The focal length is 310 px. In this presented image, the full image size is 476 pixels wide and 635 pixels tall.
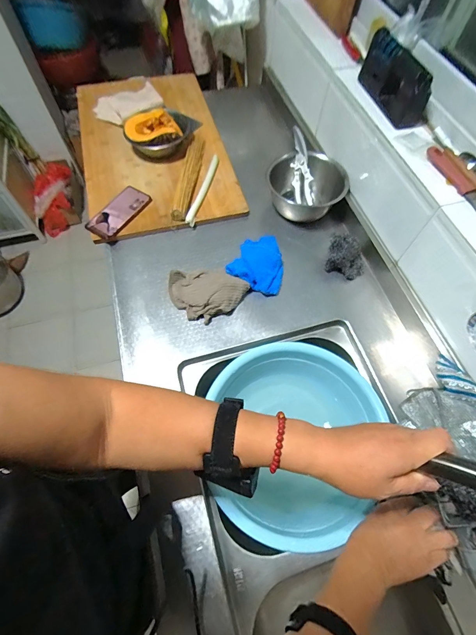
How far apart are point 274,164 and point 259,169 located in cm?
26.0

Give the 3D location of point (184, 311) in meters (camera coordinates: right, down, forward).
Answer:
(-0.114, -0.012, 0.665)

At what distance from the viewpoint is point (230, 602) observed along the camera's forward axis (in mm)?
463

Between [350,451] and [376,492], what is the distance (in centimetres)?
4.0

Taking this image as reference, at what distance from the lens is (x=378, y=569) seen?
379 millimetres

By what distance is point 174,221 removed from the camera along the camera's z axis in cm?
75.3

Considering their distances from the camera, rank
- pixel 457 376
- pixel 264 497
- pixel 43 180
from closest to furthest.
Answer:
1. pixel 457 376
2. pixel 264 497
3. pixel 43 180

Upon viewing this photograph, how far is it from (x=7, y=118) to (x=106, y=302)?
923 millimetres

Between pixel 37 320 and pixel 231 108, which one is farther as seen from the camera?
pixel 37 320

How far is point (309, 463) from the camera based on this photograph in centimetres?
29.0

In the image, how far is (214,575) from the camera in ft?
1.539

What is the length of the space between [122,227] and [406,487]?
72.5cm

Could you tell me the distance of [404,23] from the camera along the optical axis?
608mm

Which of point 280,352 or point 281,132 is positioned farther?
point 281,132

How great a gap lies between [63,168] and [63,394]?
5.842 ft

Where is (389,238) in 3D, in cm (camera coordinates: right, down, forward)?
(34.1, -17.8, 70.1)

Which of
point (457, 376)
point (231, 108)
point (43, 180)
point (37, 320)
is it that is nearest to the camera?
point (457, 376)

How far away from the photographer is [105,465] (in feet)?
0.959

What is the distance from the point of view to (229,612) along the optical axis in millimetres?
451

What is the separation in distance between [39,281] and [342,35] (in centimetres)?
160.2

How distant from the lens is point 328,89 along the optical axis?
77.3cm

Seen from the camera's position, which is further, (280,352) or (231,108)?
(231,108)

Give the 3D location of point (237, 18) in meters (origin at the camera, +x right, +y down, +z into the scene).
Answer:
(-0.003, -0.883, 0.924)
